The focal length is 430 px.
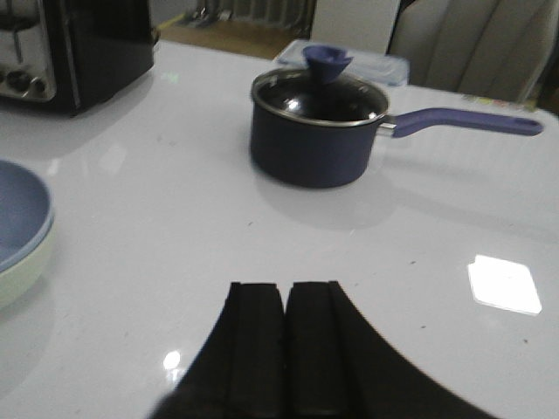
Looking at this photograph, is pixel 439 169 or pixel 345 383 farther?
pixel 439 169

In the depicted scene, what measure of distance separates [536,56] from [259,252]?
1.217m

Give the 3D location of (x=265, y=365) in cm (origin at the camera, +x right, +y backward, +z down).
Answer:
(-0.2, -8.2, 3.2)

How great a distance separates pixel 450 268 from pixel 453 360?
0.374ft

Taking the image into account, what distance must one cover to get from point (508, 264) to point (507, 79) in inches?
43.19

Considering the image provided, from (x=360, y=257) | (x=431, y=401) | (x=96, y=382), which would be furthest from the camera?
(x=360, y=257)

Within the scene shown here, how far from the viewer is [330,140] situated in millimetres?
488

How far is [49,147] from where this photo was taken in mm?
543

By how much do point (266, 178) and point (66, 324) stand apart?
281 millimetres

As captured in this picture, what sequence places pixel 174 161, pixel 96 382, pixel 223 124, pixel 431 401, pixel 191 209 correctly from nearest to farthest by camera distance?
1. pixel 431 401
2. pixel 96 382
3. pixel 191 209
4. pixel 174 161
5. pixel 223 124

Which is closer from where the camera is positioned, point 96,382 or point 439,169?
point 96,382

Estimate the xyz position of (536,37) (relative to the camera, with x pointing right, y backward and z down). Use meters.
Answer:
(0.755, -1.259, -0.469)

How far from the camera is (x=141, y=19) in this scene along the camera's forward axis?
2.279 ft

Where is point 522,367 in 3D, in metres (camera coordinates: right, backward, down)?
(0.198, -0.348, 0.135)

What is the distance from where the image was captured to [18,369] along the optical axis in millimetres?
302

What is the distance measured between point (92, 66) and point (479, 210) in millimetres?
544

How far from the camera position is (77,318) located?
0.341 meters

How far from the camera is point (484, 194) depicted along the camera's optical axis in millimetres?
568

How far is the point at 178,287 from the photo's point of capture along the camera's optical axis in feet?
1.241

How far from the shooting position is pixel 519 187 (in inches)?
23.37

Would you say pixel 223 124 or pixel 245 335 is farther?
pixel 223 124

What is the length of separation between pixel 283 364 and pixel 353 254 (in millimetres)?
363

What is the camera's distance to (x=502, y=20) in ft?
4.462
